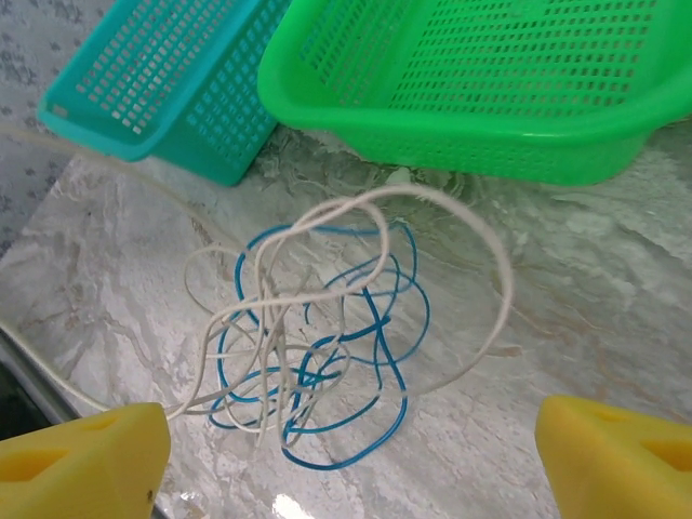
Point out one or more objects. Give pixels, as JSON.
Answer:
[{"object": "cream cable", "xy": [325, 285]}, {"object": "blue cable", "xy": [372, 328]}]

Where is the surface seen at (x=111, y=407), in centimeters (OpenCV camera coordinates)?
(-20.2, 12.6, 35.9)

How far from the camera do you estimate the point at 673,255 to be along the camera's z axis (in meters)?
0.22

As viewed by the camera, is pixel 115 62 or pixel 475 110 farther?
pixel 115 62

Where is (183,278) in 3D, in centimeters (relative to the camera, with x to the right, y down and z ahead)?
(-14.9, 1.7, 38.3)

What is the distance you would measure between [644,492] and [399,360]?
7.98 inches

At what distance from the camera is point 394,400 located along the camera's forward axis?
25.4 cm

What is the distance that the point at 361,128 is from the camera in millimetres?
227

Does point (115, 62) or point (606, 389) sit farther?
point (115, 62)

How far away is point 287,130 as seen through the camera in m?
0.41

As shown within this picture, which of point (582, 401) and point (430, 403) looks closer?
point (582, 401)

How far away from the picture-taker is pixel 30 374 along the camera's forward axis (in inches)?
16.96

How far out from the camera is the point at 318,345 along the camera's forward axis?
29.3cm

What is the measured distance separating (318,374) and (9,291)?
1.550ft

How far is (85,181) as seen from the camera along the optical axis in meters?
0.55

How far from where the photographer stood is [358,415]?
0.26 metres

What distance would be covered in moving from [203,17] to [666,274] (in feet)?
1.81

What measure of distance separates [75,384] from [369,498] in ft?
1.02
